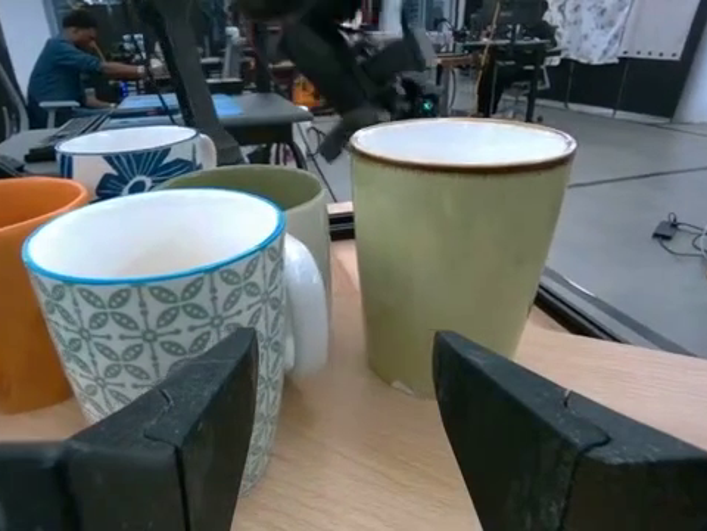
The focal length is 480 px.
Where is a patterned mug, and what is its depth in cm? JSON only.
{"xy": [146, 289], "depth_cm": 12.6}
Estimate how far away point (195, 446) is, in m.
0.06
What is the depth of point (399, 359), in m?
0.23
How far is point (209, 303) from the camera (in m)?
0.13
